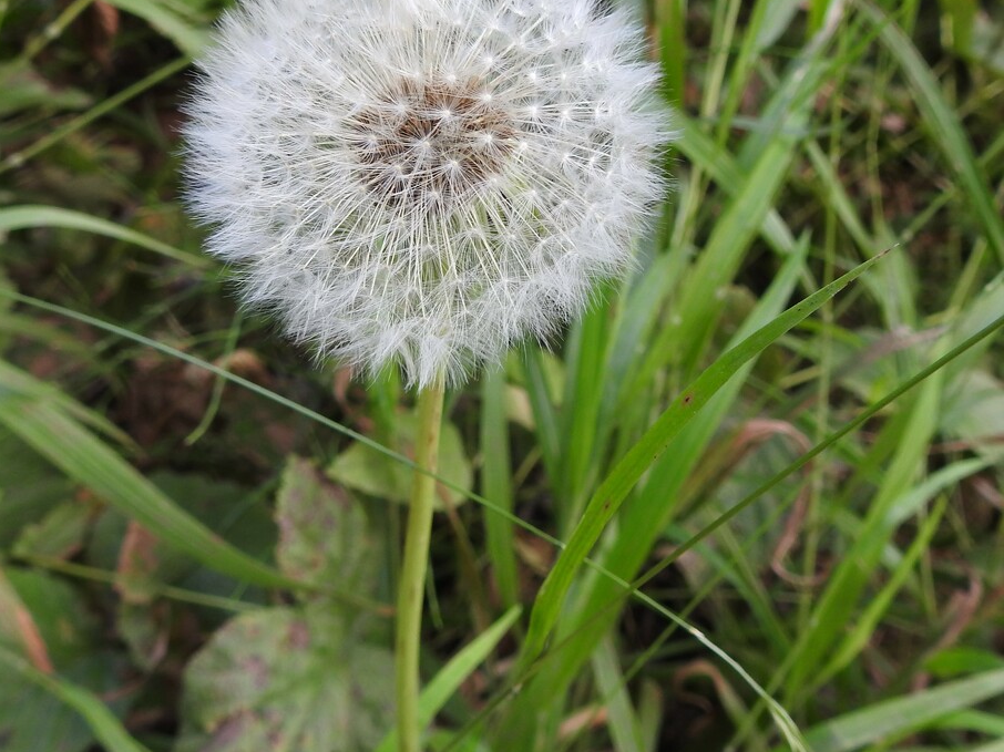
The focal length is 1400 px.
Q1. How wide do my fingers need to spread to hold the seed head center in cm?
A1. 1.5 centimeters.

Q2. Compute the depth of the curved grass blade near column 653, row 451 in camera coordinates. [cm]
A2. 11.7 centimeters.

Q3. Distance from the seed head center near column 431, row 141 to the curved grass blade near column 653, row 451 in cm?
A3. 3.6 centimeters.

